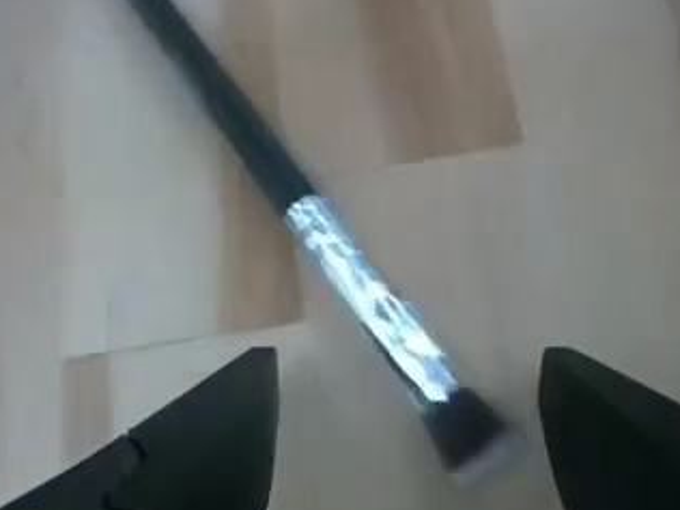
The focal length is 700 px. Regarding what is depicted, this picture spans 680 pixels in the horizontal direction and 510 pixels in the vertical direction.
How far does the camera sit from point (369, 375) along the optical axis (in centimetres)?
11.6

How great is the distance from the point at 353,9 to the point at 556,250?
0.206 ft

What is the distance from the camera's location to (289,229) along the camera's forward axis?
0.414 ft

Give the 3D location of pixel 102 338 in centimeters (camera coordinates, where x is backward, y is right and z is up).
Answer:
(-12.5, -4.2, -1.5)

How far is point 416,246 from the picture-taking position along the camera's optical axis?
0.12m

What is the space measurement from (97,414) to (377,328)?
5.0 centimetres

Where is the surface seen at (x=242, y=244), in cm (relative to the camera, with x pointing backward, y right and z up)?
(-12.7, -1.8, 0.2)

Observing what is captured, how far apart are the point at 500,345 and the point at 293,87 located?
6.3 centimetres

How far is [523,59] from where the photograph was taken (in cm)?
13.1

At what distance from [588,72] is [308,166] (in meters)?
0.06

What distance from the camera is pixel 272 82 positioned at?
13.6 cm

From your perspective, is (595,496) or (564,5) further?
(564,5)

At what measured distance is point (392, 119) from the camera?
0.428ft

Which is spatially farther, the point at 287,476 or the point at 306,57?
the point at 306,57

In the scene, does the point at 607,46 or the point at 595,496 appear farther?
the point at 607,46

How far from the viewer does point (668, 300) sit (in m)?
0.11

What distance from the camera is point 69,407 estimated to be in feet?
0.40

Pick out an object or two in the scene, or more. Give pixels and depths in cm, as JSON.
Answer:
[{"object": "brush", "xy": [280, 196], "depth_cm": 12.5}]
